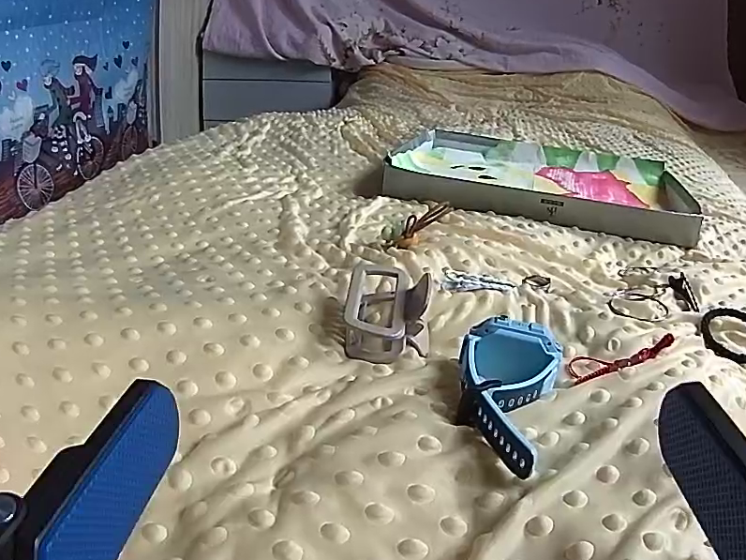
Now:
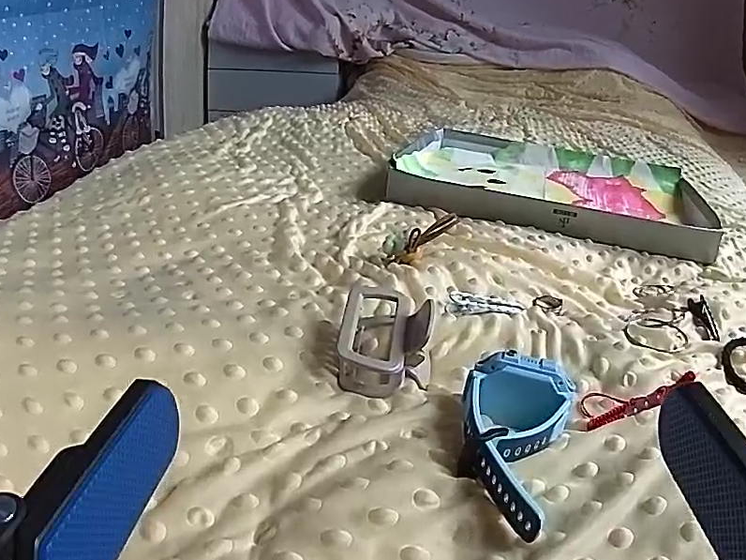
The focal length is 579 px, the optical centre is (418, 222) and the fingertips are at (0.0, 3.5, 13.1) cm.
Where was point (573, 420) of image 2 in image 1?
[561, 380]
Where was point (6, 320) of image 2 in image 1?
[34, 301]
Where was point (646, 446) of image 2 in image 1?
[629, 397]
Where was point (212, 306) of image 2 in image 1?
[226, 287]
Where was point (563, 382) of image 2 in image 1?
[552, 343]
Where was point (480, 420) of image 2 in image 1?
[476, 374]
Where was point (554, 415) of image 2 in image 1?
[544, 370]
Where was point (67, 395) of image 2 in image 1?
[94, 365]
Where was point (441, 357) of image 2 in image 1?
[439, 329]
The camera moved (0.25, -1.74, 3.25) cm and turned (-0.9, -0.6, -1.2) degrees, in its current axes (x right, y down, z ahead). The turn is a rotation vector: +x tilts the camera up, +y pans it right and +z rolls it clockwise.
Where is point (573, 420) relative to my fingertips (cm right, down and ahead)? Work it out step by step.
In image 1: (561, 380)
Lens distortion: too large to triangulate
Depth ≈ 28.3 cm
Right of the camera ≈ 8.1 cm
Down from the camera ≈ 10.3 cm
Offset = (right, down, depth) - fingertips = (8.1, 10.3, 28.3) - (0.0, 3.5, 13.1) = (8.1, 6.8, 15.2) cm
Would the fingertips close on that exact spot? no
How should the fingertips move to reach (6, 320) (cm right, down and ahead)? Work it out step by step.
In image 1: (34, 301)
Lens distortion: too large to triangulate
Depth ≈ 26.3 cm
Right of the camera ≈ -23.3 cm
Down from the camera ≈ 5.5 cm
Offset = (right, down, depth) - fingertips = (-23.3, 5.5, 26.3) - (0.0, 3.5, 13.1) = (-23.3, 2.0, 13.2) cm
Would the fingertips close on that exact spot? no
